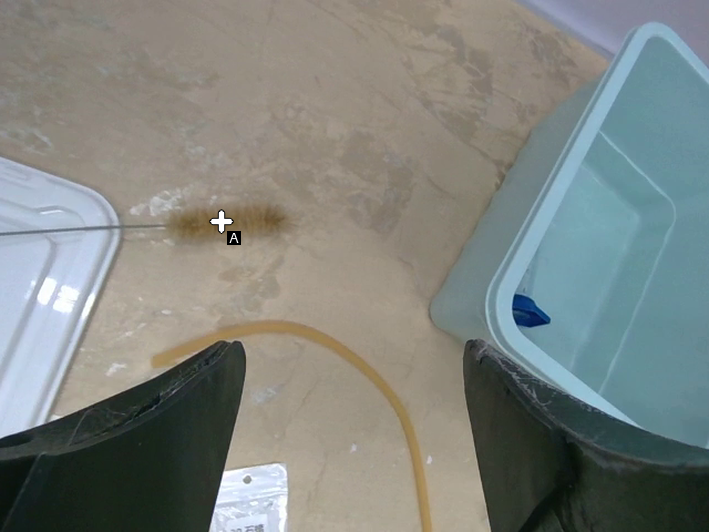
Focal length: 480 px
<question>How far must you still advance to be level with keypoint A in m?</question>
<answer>0.198 meters</answer>
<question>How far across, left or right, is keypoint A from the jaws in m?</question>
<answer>left 0.114 meters</answer>
